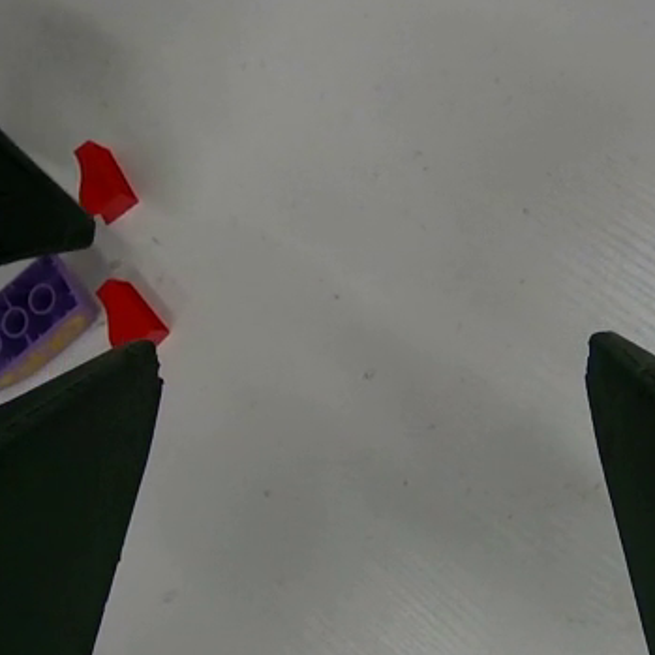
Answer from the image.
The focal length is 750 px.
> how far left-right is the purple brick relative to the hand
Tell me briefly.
I'd say 5.7 inches left.
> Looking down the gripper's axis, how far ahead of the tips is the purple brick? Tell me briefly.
4.2 inches forward.
